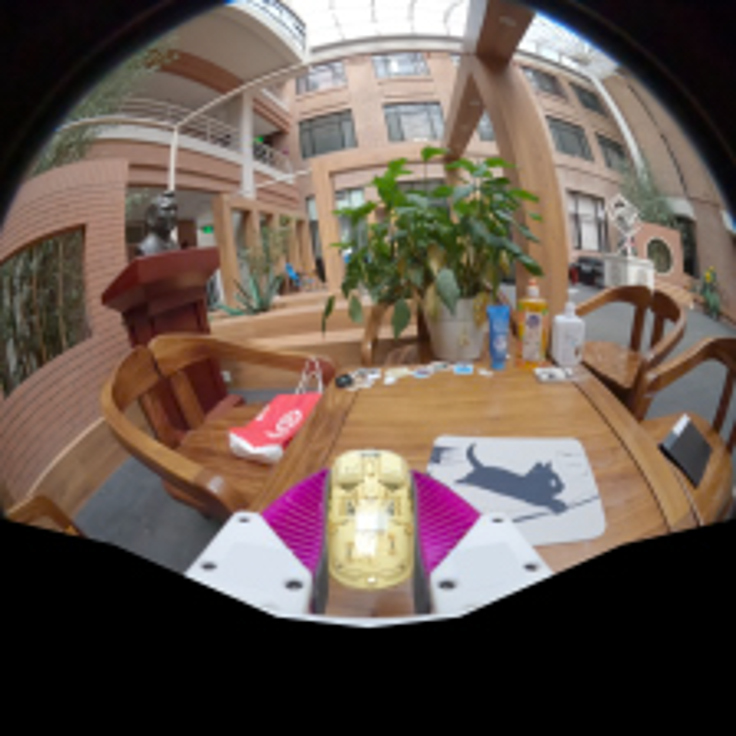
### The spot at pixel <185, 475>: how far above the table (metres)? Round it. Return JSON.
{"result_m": 0.00}

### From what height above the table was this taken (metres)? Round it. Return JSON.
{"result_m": 0.29}

